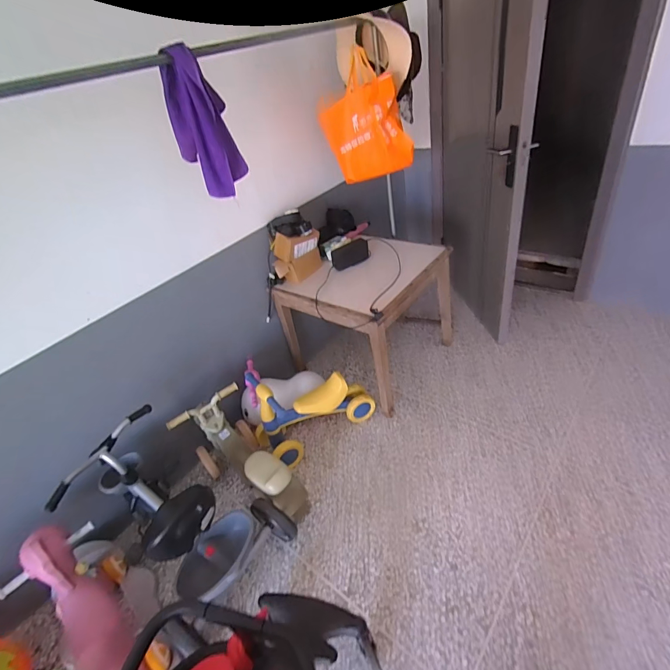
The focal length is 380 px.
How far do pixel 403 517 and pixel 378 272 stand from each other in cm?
106.9

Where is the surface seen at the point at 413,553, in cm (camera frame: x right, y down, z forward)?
(28.1, 77.6, 135.0)

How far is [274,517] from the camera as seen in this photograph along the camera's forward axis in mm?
1400

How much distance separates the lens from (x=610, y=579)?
1194 millimetres

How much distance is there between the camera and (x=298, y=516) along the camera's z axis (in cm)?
152.7

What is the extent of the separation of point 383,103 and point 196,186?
83.0cm

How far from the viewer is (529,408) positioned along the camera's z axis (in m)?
1.759

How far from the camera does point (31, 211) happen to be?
1.177m

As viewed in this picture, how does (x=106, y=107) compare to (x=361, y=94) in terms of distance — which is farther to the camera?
(x=361, y=94)

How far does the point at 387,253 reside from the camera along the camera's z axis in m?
1.822

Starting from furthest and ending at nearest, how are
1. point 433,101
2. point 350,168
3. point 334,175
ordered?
point 433,101, point 334,175, point 350,168

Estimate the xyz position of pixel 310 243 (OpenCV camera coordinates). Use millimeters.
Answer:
(-114, -423, 1748)

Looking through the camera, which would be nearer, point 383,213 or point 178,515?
point 178,515

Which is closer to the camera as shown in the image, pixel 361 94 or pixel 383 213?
pixel 361 94

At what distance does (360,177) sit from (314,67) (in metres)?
0.553

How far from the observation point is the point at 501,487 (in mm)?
1481

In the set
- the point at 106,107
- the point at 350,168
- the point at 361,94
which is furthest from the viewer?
the point at 350,168

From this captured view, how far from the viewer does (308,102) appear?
1.784 m

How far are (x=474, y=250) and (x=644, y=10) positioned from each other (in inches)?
44.31

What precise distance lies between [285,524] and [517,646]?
31.59 inches

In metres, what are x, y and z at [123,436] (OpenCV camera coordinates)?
(-0.750, 0.360, 1.344)

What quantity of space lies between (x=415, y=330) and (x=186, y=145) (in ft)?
5.417

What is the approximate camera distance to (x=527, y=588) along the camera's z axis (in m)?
1.217
